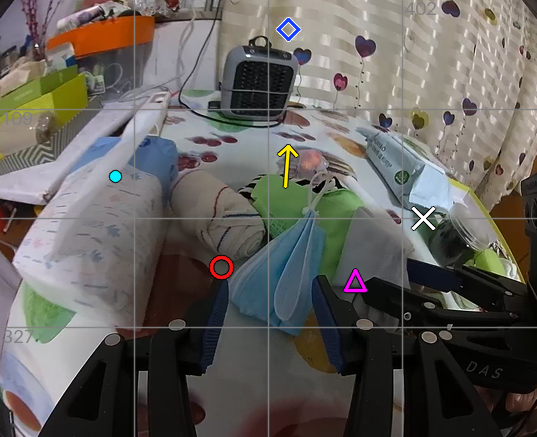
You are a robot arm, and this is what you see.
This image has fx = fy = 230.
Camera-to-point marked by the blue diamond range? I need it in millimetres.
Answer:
395 mm.
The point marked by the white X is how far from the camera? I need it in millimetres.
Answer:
270 mm.
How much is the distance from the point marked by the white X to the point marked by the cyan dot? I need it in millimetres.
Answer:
357 mm.
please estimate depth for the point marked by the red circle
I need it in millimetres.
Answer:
167 mm.
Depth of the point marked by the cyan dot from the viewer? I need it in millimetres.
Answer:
115 mm.
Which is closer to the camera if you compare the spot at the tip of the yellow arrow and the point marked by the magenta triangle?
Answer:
The point marked by the magenta triangle.
